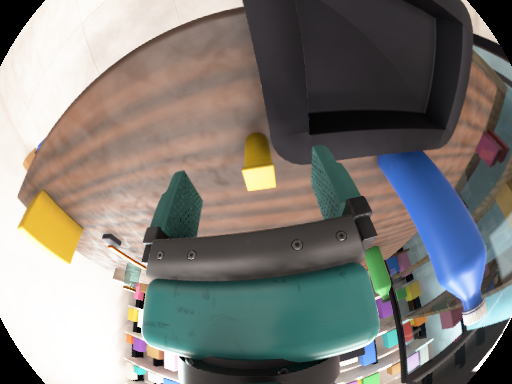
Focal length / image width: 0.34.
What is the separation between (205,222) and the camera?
321 millimetres

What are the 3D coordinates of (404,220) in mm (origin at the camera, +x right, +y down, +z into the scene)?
(469, 90, 394)

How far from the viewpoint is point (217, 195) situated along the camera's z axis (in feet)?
0.869

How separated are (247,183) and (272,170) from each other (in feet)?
0.088

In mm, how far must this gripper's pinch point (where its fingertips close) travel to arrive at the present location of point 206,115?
95

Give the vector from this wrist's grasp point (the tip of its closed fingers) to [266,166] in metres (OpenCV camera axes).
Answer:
(0.013, -0.010, 0.014)

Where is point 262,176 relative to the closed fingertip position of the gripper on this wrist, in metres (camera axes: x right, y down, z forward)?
(0.010, -0.002, 0.022)

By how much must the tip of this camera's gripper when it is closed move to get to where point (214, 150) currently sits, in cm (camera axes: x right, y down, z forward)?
(-4.7, -3.9, 7.3)

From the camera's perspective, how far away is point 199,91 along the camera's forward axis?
0.148 meters

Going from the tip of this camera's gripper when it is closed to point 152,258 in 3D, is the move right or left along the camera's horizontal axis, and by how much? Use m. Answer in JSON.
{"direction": "left", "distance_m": 0.045}

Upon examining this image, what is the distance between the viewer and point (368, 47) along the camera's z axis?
10.4 cm

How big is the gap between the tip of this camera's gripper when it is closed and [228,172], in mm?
107

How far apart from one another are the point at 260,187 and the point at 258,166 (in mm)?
25

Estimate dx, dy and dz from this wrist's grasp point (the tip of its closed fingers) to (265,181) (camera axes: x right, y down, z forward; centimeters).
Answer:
(1.3, 0.3, 2.7)

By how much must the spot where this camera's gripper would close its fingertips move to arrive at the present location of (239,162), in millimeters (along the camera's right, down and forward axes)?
(-17, -26, 89)

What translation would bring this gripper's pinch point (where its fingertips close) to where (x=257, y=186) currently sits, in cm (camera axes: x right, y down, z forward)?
(0.6, 0.7, 3.1)

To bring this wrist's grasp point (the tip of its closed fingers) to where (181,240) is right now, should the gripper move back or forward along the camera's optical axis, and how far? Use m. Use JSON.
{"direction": "back", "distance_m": 0.059}

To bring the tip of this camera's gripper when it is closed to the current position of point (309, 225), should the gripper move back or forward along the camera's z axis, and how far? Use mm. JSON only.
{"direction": "back", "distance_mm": 66}

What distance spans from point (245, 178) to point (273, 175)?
2.5cm

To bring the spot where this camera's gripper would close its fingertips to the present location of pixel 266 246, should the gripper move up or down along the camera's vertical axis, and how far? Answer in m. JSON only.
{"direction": "down", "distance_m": 0.033}
